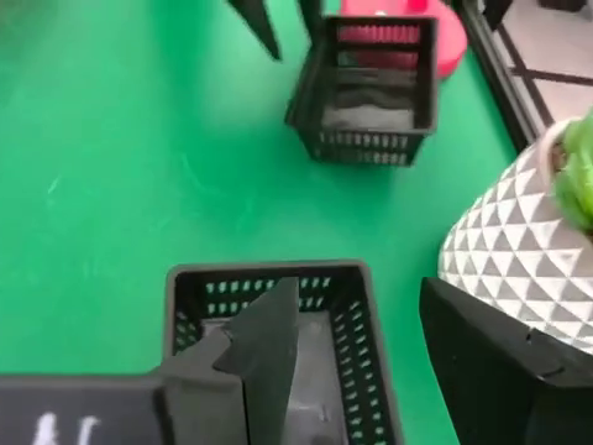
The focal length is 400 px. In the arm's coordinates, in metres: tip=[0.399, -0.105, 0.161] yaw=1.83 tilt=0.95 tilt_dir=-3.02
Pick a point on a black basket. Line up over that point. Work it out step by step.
Black basket: pixel (361, 115)
Going straight down, the gripper lands at: (286, 398)
Error right in the picture ≈ 0.049 m
Error up in the picture ≈ 0.225 m
Picture right, in the arm's axes = (cos(yaw), sin(yaw)) = (cos(1.83), sin(1.83)) = (-0.256, 0.967)
Picture up, in the arm's axes = (-sin(yaw), cos(yaw)) = (-0.967, -0.256)
Move = error right × picture right + error up × picture up = 0.049 × (-0.256, 0.967) + 0.225 × (-0.967, -0.256) = (-0.230, -0.010) m
Goal = tip + move = (0.399, -0.105) + (-0.230, -0.010) = (0.169, -0.115) m
Length of the move = √((-0.230)² + (-0.010)²) = 0.230 m
Lined up before moving (within 0.02 m)? 0.230 ≥ 0.02, so no
